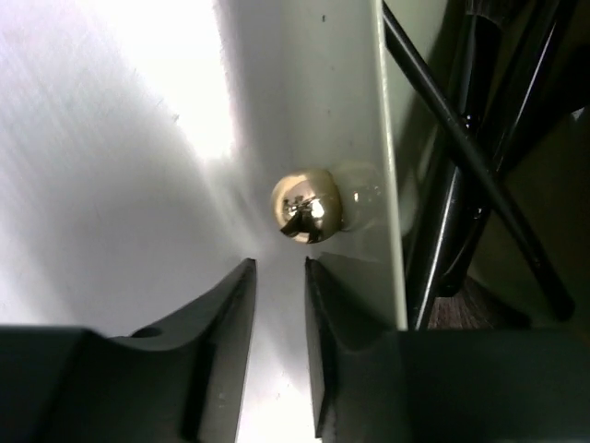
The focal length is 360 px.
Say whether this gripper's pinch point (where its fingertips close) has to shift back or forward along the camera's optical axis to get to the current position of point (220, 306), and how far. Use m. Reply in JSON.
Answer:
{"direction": "back", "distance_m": 0.056}

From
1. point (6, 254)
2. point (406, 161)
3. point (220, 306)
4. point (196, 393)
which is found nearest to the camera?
point (196, 393)

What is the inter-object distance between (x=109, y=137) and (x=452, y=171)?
0.135 metres

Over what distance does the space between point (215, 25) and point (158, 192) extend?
70mm

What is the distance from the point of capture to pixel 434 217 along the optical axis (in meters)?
0.147

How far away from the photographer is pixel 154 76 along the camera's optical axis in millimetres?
137

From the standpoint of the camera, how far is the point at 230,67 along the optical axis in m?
0.145

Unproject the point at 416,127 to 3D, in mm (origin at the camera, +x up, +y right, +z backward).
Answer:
(48, 58, -173)

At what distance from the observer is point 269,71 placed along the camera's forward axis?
14.9cm

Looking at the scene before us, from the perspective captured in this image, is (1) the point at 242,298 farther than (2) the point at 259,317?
No

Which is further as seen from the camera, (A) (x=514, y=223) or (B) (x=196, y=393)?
(A) (x=514, y=223)

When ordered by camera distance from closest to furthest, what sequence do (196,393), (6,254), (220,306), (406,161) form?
(196,393), (220,306), (6,254), (406,161)

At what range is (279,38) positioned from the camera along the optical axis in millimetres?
147

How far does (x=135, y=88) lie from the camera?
0.448ft

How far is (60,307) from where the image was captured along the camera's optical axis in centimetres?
15.0

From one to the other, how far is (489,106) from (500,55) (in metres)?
0.020

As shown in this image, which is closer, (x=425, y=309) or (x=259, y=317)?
(x=425, y=309)

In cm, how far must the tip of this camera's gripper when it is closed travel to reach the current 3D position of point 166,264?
5.1

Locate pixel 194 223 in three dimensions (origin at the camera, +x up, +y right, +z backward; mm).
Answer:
(1, -44, -157)

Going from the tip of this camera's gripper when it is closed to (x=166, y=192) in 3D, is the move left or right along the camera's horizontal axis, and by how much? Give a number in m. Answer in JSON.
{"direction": "left", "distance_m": 0.047}

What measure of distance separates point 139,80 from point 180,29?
2.5 centimetres

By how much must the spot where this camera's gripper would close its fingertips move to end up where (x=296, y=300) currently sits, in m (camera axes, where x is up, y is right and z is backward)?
(-0.021, 0.007, -0.034)

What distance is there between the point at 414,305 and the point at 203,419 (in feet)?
0.343

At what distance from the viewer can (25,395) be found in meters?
0.030

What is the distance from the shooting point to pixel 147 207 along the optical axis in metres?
0.149

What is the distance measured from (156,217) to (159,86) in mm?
52

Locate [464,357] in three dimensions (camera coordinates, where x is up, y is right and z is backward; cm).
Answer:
(-1.2, 1.5, -3.2)
